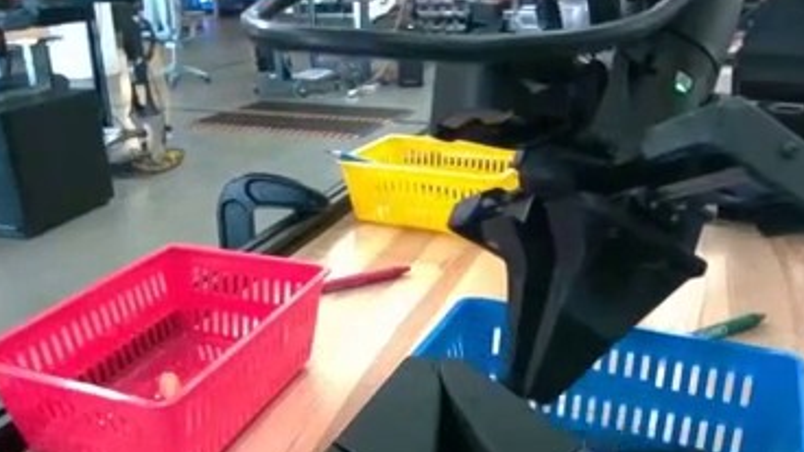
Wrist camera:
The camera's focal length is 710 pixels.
Which way should the red bin seen at (136, 376) slide to get farther from the centre of the photo, left or right? left
If this photo were flipped top-to-bottom, on which side of centre would the red bin seen at (136, 376) be: right or left? left
